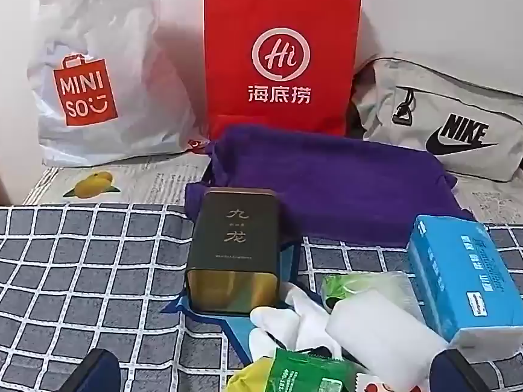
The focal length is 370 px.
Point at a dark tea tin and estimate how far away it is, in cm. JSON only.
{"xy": [234, 249], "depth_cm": 31.9}
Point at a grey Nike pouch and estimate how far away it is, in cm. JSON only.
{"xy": [452, 123], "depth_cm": 54.2}
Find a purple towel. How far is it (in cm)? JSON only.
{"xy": [331, 184], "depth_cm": 51.7}
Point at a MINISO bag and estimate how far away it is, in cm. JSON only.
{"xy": [89, 68], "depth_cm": 39.7}
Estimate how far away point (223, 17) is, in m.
0.46
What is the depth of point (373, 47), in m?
0.61
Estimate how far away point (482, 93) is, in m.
0.54
